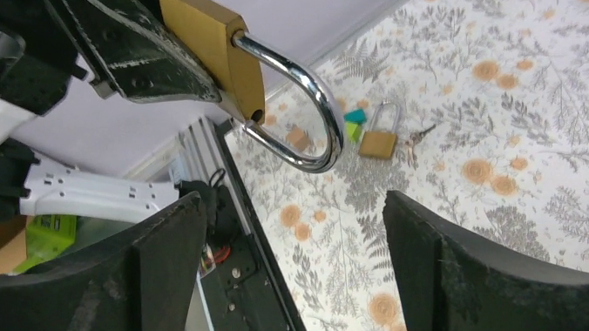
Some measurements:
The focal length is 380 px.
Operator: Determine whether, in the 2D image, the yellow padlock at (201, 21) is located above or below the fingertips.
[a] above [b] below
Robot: a
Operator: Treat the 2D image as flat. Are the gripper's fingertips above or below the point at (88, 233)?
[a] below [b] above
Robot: b
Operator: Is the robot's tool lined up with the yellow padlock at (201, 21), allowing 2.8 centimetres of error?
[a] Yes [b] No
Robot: b
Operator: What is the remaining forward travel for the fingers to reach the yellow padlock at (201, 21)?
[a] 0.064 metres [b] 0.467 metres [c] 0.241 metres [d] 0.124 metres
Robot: a
